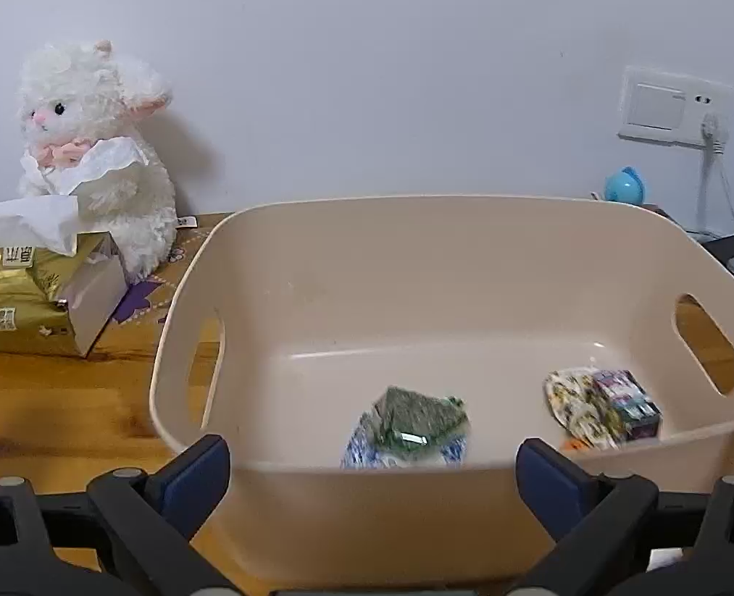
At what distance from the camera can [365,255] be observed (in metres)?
0.349

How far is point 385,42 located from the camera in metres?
0.502

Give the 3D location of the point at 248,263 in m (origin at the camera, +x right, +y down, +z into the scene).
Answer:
(-0.074, -0.022, 0.333)

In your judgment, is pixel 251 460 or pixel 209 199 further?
pixel 209 199

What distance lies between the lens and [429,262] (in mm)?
355

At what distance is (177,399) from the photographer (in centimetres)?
21.8

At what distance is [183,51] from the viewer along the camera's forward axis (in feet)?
1.581

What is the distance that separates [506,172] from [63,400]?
50.4 centimetres

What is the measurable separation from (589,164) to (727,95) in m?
0.228

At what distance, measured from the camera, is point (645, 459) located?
172mm

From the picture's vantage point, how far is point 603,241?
346 millimetres

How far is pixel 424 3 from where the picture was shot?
481 mm

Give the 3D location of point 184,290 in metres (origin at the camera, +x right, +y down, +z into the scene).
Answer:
(-0.088, -0.004, 0.251)

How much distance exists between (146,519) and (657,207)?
2.287ft

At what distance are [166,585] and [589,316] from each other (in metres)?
0.370

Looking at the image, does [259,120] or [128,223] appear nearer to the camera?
[128,223]

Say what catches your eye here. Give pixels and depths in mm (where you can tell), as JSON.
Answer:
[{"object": "gold tissue pack", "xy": [32, 292], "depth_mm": 374}, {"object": "green bag", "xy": [418, 417]}, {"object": "white plush lamb", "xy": [99, 154], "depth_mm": 412}, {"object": "beige plastic bin", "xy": [448, 234], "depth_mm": 344}, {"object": "small cartoon-printed box", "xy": [627, 403], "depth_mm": 271}]

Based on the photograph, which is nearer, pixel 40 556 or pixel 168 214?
pixel 40 556
